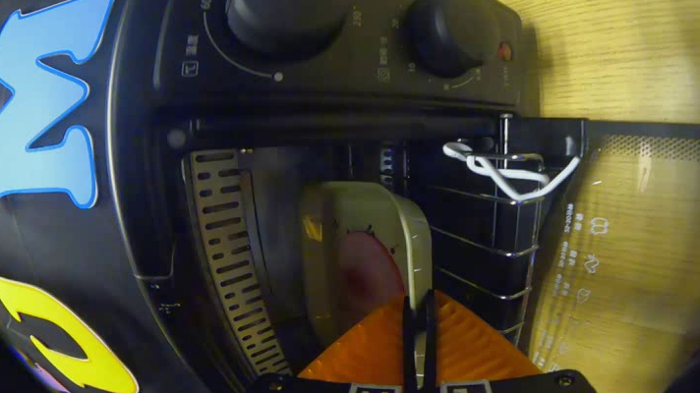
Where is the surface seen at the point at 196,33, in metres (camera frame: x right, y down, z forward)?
(-0.045, -0.048, 0.068)

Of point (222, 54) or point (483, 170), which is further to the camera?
point (483, 170)

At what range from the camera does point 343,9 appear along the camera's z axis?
0.250 ft

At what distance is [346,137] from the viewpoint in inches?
4.02

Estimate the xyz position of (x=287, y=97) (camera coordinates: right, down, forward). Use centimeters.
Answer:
(-1.9, -3.1, 8.5)

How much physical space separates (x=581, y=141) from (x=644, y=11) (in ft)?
0.295

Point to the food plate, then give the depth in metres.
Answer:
[417, 239], 0.132 metres

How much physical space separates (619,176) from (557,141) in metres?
0.051

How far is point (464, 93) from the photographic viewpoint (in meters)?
0.112

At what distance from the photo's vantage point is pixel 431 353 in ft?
0.300

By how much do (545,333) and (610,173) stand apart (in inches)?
5.28

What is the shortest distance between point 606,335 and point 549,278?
60 millimetres

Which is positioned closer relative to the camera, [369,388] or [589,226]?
[369,388]

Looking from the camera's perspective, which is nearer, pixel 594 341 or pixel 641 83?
pixel 641 83

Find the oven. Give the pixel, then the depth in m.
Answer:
[331,43], 0.084 m

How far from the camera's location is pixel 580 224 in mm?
139

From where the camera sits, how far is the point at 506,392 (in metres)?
0.057

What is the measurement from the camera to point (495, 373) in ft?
0.241

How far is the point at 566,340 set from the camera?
0.153m
